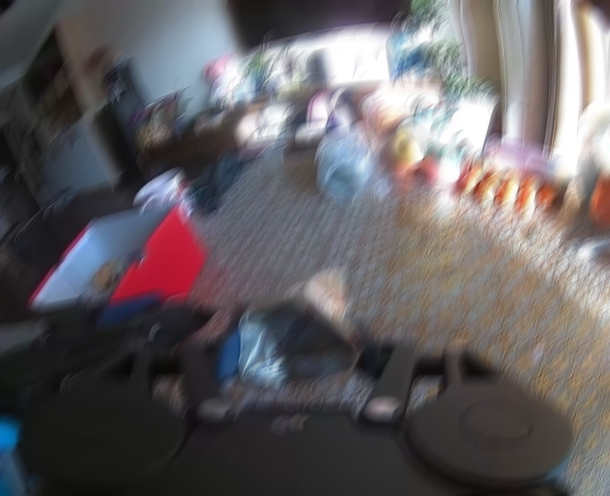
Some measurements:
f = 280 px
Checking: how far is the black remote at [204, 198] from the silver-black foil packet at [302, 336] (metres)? 0.548 m.
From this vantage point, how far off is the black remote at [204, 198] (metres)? 0.598 m.
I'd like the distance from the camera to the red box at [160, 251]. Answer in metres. 0.353 m.
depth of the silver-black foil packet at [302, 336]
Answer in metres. 0.123 m.
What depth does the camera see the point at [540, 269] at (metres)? 0.282 m.
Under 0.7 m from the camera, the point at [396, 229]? Yes.
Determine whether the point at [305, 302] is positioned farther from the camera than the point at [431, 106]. No.
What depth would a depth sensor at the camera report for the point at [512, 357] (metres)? 0.222 m.
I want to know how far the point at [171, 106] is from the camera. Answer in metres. 2.007 m.
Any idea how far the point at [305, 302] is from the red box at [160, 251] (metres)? 0.298 m.
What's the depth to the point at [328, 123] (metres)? 1.687 m.
